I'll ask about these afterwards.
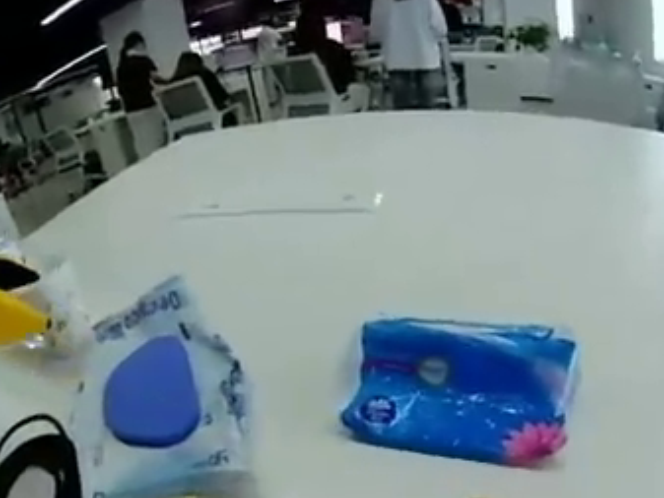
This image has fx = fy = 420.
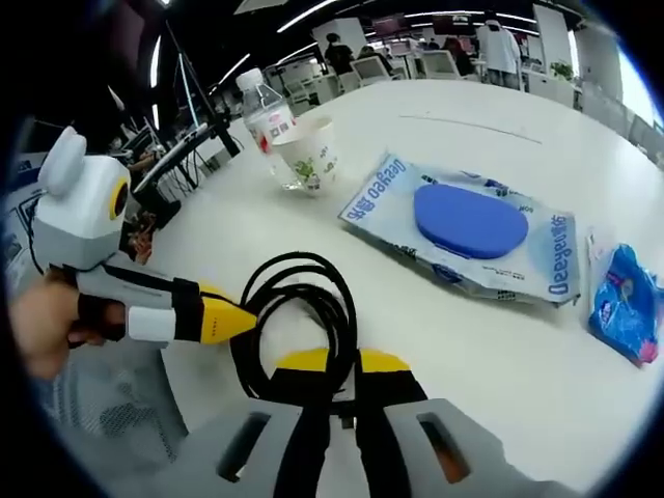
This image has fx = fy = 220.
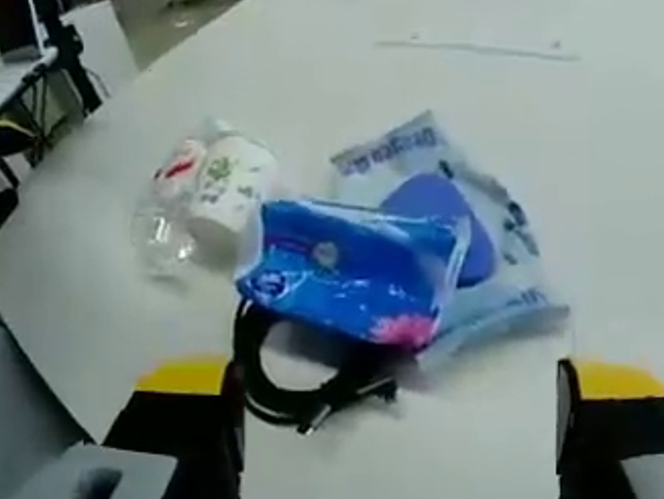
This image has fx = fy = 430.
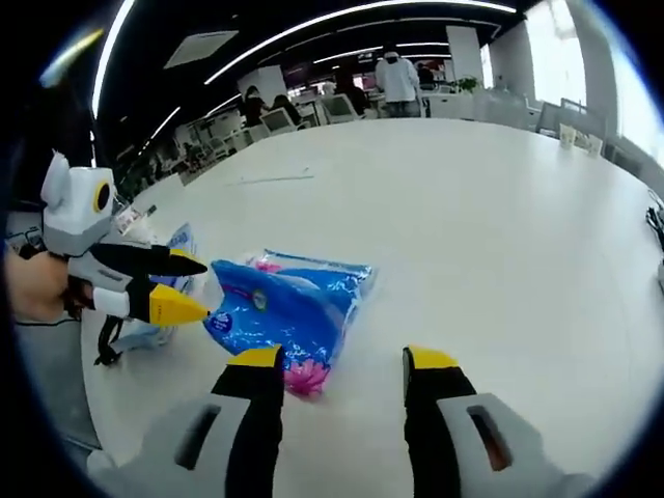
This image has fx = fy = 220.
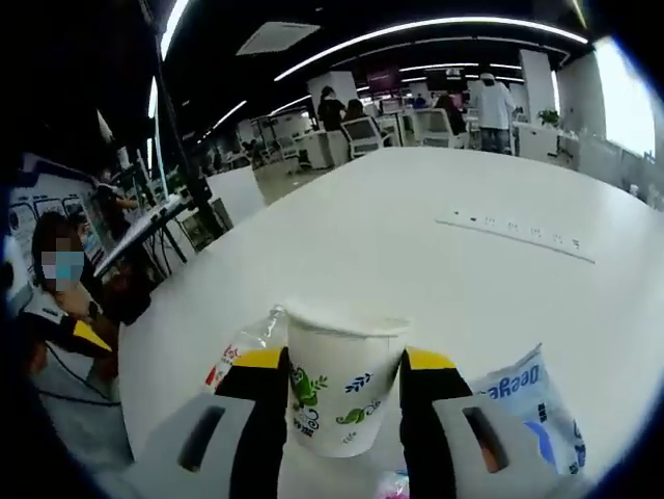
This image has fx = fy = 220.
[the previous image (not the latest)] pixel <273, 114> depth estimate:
93.2 inches
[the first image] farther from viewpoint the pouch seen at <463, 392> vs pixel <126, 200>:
pixel <126, 200>
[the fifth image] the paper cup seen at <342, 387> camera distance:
3.2 inches
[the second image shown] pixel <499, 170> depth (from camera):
7.7 inches
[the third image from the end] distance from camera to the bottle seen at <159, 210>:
13.9 inches
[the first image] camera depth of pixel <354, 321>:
12.3 inches
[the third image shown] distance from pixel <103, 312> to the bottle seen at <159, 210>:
4.4 inches
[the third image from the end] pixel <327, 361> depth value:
10.9 inches
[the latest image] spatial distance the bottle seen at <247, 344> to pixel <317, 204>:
15.6 inches
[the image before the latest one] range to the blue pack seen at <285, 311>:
6.0 inches
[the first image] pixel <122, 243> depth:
21.5 inches
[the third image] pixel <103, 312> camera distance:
14.0 inches
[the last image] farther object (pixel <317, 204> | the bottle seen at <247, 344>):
pixel <317, 204>
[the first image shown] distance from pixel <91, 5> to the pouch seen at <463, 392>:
248.1 inches
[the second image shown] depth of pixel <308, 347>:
5.6 inches
